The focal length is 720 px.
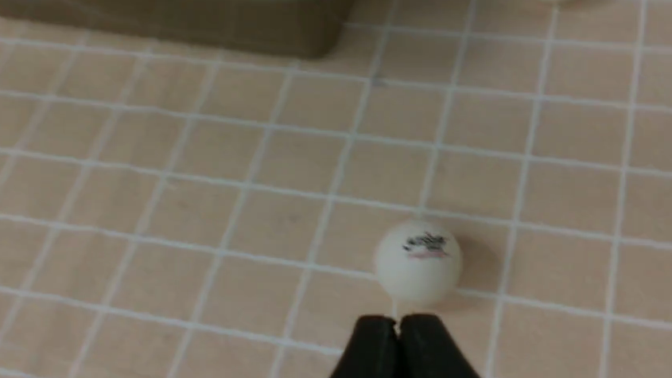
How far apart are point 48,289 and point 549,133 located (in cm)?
27.0

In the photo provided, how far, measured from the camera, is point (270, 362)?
0.34 m

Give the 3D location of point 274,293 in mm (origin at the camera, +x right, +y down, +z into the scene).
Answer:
(-30, 51, 354)

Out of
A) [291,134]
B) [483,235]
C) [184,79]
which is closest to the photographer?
[483,235]

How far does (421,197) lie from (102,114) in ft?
0.65

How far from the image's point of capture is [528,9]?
0.41 metres

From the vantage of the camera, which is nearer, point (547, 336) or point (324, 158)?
point (547, 336)

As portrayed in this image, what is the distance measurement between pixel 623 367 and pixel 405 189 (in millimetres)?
133

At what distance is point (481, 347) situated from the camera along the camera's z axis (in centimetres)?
32.3

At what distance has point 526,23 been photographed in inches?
16.17

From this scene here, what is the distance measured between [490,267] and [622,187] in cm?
7.8

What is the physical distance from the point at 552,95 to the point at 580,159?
4.2 centimetres

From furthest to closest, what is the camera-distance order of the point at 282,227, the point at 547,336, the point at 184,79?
1. the point at 184,79
2. the point at 282,227
3. the point at 547,336

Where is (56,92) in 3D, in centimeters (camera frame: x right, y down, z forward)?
(-16.8, -5.8, 44.5)

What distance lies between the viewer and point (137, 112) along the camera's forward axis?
42.7 cm

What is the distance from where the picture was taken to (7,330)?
0.37 metres

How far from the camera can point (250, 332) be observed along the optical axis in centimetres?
34.6

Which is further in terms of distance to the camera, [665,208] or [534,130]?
[534,130]

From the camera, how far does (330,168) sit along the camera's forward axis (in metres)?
0.38

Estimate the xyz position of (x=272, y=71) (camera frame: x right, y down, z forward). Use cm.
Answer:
(-3.7, -6.9, 42.5)

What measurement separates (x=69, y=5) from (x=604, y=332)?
1.125ft

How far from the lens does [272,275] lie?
1.179 ft

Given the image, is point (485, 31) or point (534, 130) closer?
point (534, 130)
